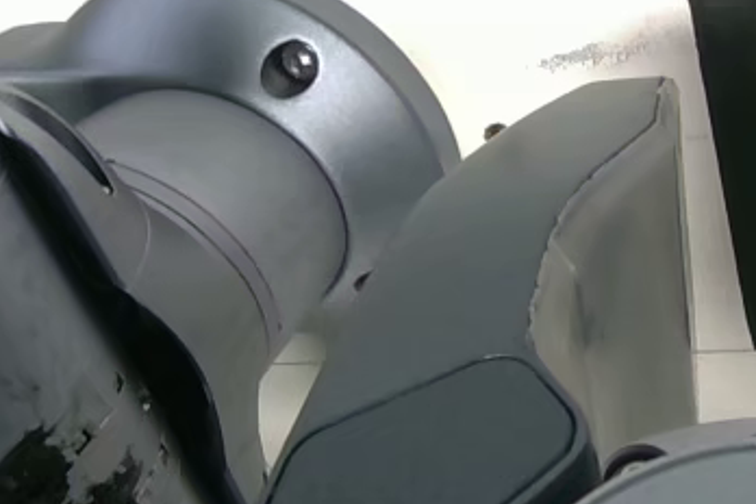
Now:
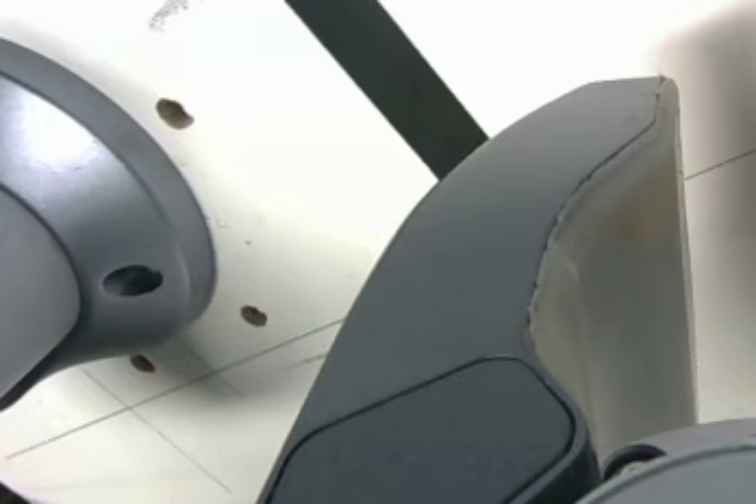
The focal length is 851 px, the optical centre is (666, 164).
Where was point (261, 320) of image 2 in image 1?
hidden
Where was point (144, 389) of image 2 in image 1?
hidden
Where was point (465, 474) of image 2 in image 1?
on the gripper
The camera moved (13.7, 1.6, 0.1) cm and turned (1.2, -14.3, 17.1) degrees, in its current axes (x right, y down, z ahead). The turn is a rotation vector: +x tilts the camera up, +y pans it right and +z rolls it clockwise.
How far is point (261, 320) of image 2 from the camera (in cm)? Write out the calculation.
Same point in image 1: hidden, so can't triangulate
Depth by eye ≈ 25.3 cm
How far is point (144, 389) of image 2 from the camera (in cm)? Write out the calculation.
Same point in image 1: hidden, so can't triangulate
Depth by eye ≈ 28.7 cm
